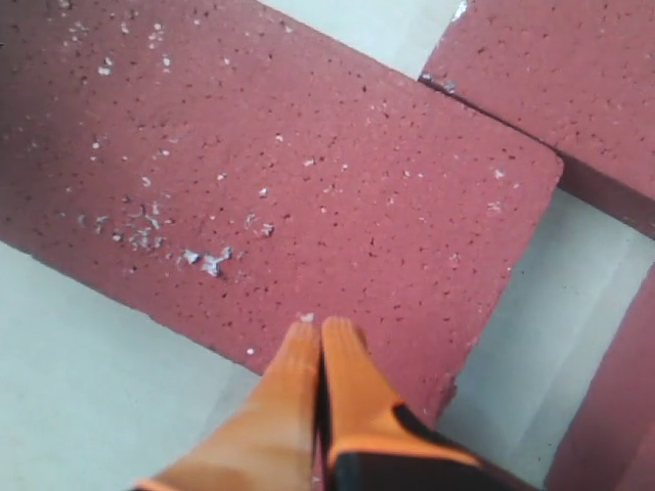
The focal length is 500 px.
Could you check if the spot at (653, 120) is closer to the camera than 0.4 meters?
yes

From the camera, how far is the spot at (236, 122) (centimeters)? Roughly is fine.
18 centimeters

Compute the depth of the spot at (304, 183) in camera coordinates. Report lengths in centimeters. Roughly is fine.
18 centimeters

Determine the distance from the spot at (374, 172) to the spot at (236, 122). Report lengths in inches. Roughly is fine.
2 inches

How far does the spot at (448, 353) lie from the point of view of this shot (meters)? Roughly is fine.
0.18 meters

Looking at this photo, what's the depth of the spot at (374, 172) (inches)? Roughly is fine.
7 inches

